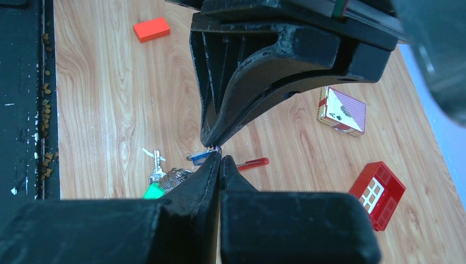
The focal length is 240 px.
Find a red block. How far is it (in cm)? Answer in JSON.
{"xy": [151, 29], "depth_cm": 35.9}
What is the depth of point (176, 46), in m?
0.38
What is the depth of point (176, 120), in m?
0.34
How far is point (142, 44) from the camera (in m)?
0.36
